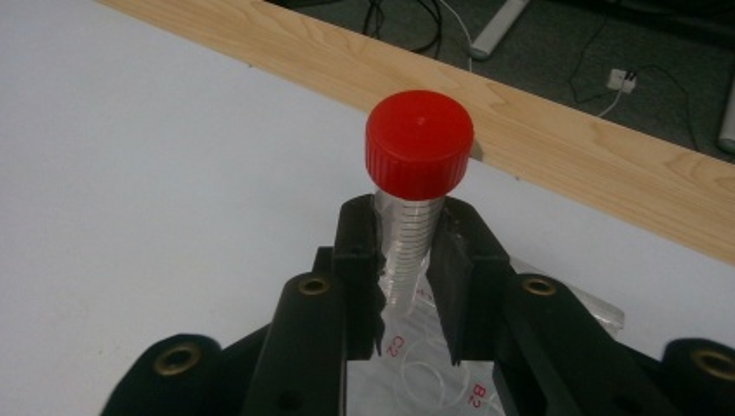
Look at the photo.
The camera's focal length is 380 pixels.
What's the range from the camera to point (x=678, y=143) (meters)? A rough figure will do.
~1.03 meters.

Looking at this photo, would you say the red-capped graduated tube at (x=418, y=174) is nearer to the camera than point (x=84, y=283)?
Yes.

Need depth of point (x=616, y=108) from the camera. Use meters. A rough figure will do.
~1.10 meters.

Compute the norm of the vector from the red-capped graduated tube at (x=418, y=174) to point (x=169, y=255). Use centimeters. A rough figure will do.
~18 centimeters.

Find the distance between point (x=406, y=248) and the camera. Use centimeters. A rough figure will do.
~9 centimeters.

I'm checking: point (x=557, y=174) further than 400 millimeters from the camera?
No.

